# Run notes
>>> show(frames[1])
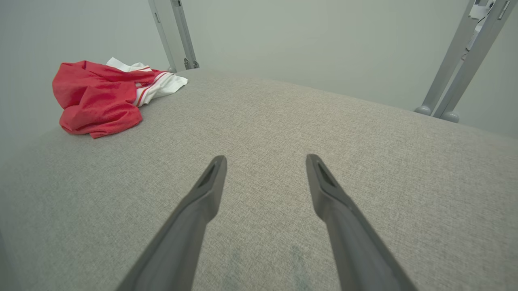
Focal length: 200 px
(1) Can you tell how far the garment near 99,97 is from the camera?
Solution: 0.312 meters
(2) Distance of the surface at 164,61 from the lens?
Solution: 0.890 meters
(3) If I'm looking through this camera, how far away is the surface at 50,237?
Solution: 0.205 meters
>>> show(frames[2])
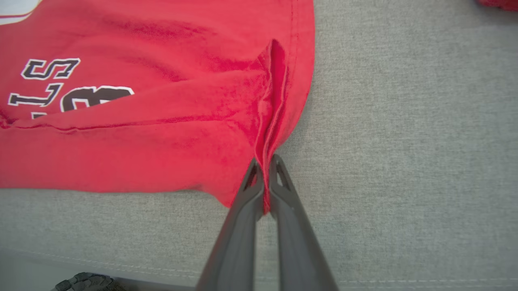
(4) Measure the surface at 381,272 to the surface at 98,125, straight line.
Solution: 0.218 meters
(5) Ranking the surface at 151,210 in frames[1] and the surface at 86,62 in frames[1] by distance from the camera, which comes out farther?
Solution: the surface at 86,62 in frames[1]
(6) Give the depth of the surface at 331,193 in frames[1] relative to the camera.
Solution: 0.080 meters
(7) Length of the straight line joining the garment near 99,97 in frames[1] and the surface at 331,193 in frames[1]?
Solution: 0.378 meters
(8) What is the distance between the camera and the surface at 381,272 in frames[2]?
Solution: 0.122 meters
